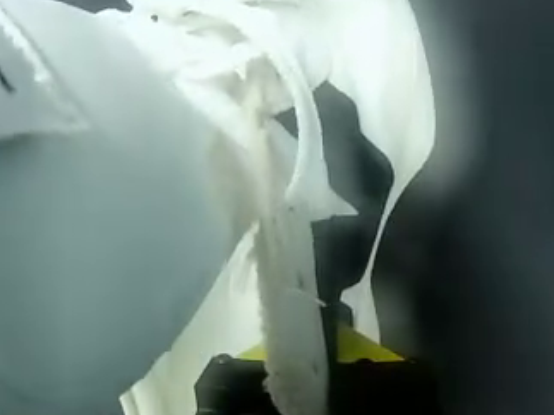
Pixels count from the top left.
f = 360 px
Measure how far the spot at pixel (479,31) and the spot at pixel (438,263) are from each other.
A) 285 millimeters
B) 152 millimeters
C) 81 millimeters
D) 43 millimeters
B)
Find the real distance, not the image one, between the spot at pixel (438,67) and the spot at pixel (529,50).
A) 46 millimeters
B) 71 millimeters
B)
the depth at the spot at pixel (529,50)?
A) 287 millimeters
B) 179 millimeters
B)
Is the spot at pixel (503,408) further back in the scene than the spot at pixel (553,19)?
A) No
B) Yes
B)
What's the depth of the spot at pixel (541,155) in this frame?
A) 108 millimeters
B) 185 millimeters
B)
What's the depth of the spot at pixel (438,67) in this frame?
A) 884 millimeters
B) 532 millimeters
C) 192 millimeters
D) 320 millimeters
C)
